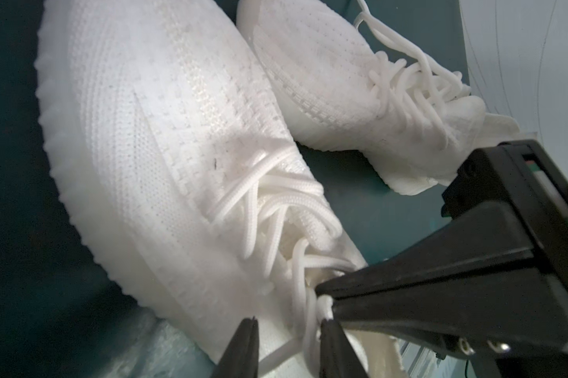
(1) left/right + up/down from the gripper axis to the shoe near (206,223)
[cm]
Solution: Left by 3.1 cm and up by 3.3 cm
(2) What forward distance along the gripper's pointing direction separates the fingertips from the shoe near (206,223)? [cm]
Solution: 1.8 cm
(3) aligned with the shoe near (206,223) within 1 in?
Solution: No
